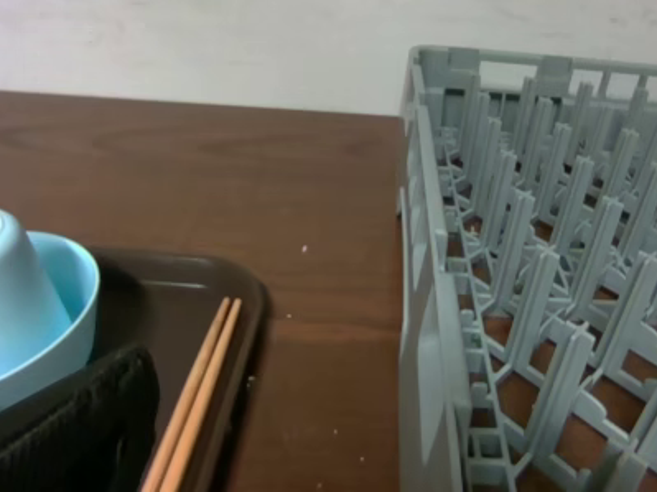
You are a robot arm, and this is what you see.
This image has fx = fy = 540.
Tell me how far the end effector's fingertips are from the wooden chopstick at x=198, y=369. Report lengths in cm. 22.5 centimetres
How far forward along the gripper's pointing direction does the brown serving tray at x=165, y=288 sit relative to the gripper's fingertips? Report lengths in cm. 21.3 centimetres
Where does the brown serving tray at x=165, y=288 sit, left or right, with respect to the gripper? left
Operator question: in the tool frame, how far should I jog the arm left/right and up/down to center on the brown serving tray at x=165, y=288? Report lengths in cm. 15.4 centimetres to the left, then 12.6 centimetres down
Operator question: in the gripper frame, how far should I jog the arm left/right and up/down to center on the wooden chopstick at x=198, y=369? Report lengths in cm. 11.0 centimetres to the left, then 13.1 centimetres down
